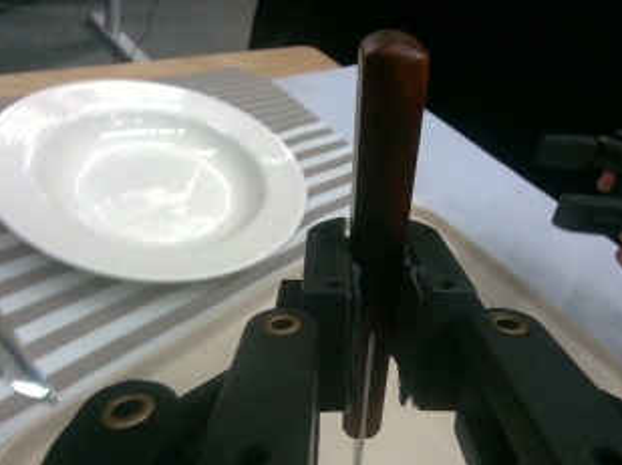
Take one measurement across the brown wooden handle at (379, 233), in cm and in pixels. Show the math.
Real size ≈ 1.1 cm
Edges: (350, 232), (404, 234)
Size in pixels = √((404 - 350)² + (234 - 232)²) = 54 px
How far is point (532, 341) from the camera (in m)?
0.067
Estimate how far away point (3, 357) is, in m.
0.220
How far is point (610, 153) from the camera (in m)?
0.327
